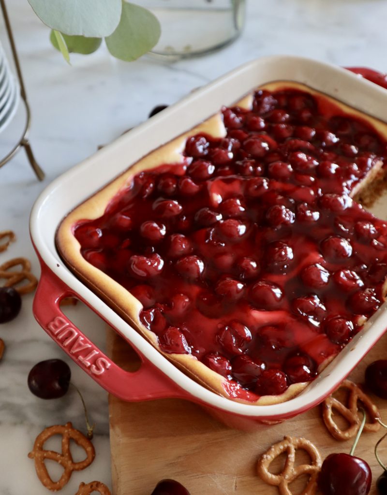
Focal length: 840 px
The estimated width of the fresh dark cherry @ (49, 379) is 2.5 cm.
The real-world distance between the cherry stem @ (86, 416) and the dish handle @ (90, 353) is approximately 6.0 cm.
